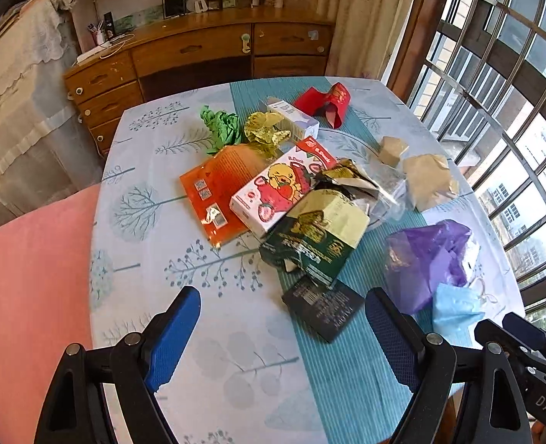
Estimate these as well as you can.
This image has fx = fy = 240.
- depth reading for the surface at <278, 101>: 14.6 inches
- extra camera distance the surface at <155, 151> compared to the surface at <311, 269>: 5.3 inches
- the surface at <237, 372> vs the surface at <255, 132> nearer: The surface at <237, 372>
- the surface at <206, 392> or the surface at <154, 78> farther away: The surface at <154, 78>
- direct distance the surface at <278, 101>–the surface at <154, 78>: 30.5 inches
